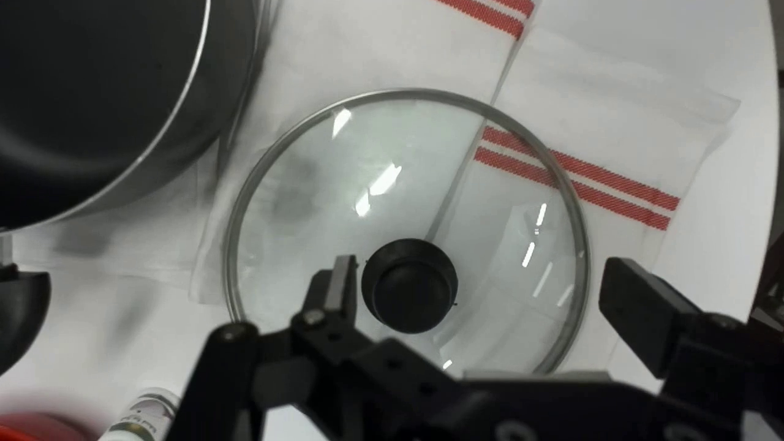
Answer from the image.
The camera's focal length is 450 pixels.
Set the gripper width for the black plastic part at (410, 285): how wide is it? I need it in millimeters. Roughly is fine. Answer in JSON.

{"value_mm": 57}

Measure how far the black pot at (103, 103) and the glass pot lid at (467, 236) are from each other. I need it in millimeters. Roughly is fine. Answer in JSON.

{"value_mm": 256}

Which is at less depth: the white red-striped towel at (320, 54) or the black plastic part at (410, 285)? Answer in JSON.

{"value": "black plastic part"}

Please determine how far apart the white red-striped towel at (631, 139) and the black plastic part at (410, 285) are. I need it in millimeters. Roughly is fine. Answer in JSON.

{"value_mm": 179}

